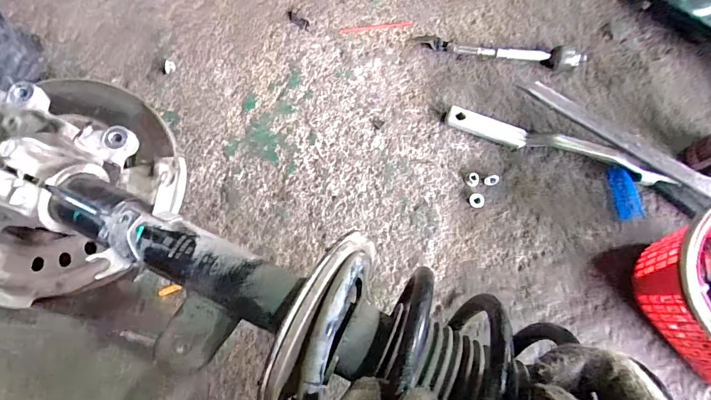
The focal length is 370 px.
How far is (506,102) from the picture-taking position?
0.580 meters

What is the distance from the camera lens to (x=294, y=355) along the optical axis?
245 millimetres

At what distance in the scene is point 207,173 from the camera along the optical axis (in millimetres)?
541

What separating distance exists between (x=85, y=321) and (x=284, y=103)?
0.401 m

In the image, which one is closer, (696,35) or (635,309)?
(635,309)

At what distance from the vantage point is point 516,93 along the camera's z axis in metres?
0.580

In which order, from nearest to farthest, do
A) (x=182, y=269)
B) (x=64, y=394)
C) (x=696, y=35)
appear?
(x=182, y=269)
(x=64, y=394)
(x=696, y=35)

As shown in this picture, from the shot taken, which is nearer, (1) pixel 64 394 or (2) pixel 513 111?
(1) pixel 64 394

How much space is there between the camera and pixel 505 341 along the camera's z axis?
236 millimetres

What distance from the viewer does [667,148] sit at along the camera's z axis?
55.0cm

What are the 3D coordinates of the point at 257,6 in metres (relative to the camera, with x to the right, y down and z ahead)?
(-0.163, -0.322, 0.614)

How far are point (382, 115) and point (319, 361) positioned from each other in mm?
409

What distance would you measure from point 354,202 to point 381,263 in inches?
3.74

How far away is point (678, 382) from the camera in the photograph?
481mm

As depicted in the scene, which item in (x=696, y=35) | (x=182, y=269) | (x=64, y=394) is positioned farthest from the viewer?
(x=696, y=35)

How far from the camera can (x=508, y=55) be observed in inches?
23.06

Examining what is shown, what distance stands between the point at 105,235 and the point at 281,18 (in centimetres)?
46.0

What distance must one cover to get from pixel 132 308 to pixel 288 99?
1.195ft

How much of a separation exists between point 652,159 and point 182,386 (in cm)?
69.1

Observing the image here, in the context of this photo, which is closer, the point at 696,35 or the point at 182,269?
the point at 182,269

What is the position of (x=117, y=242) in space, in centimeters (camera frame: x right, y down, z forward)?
(-18.8, 3.4, 29.1)

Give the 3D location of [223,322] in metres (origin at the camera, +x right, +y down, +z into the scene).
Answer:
(-0.102, 0.095, 0.285)

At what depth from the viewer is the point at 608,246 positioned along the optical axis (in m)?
0.518
